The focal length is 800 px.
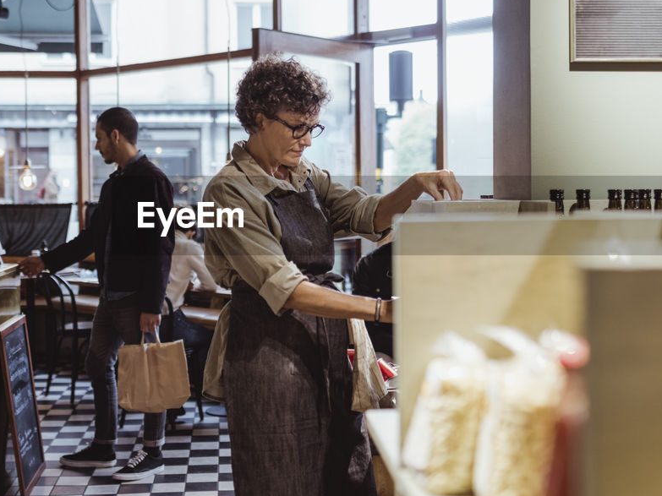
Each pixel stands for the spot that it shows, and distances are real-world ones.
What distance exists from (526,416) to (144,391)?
2.86 metres

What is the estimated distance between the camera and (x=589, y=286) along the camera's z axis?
29.3 inches

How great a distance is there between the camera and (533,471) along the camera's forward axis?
917mm

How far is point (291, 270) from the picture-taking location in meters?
1.88

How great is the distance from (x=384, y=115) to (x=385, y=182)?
57cm

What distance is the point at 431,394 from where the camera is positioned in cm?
106

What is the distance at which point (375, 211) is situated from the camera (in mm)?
2318

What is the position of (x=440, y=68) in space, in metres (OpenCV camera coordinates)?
(0.86, -1.42, 6.31)

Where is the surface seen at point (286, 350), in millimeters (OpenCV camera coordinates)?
(-116, 261, 2043)

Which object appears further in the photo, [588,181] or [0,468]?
[0,468]

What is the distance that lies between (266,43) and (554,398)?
5.19m

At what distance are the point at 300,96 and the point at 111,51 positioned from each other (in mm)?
6482

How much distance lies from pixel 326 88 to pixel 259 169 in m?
0.33

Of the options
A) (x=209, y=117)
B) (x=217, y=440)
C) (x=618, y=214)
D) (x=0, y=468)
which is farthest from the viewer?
(x=209, y=117)

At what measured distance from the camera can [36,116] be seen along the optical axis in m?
8.12

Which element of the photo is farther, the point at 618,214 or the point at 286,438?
the point at 286,438

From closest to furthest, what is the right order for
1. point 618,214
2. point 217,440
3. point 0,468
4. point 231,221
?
1. point 618,214
2. point 231,221
3. point 0,468
4. point 217,440

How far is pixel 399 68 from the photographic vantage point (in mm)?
6357

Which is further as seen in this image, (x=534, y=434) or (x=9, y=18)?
(x=9, y=18)

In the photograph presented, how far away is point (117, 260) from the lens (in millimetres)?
3814

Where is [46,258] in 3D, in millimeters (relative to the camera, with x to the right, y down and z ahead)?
(-1439, 57, 3947)

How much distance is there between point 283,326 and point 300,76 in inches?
26.3

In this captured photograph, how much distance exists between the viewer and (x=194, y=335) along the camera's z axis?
5.04 metres
